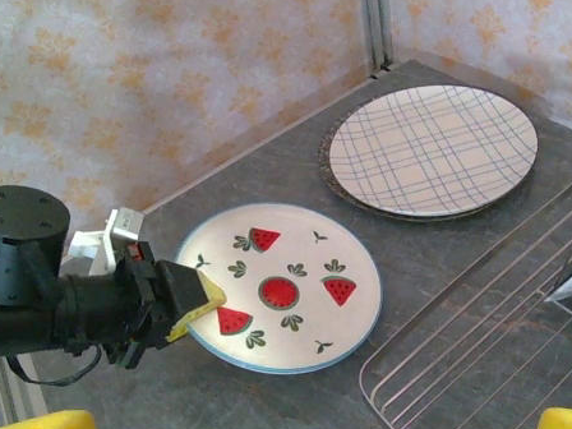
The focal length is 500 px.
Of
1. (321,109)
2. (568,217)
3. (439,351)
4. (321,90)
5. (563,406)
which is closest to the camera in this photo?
(563,406)

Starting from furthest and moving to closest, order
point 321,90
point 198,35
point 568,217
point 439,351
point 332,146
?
point 321,90 → point 198,35 → point 332,146 → point 568,217 → point 439,351

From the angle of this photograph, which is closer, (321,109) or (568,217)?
(568,217)

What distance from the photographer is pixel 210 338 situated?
434mm

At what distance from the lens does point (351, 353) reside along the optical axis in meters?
0.48

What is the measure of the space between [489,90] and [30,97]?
0.62 meters

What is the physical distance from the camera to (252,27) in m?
0.75

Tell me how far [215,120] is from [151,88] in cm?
11.4

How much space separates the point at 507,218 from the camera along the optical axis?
55.4 cm

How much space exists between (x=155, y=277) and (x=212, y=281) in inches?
3.53

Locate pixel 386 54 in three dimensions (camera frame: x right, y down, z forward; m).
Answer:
(0.174, -0.277, 0.872)

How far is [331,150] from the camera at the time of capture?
2.173 ft

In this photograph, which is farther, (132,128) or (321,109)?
(321,109)

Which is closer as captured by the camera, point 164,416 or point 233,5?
point 164,416

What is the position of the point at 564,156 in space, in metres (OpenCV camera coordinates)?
(0.344, -0.072, 0.599)

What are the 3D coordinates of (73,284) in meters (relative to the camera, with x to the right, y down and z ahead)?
(-0.160, 0.053, 0.381)

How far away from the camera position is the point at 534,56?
0.63 m

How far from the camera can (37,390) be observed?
54.7cm

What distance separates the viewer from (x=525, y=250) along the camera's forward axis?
1.695 feet

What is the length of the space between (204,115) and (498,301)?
510 mm

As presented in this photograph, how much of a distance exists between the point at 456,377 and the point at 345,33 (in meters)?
0.61

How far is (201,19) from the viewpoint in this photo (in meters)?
0.71

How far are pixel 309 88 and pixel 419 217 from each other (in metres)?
0.39
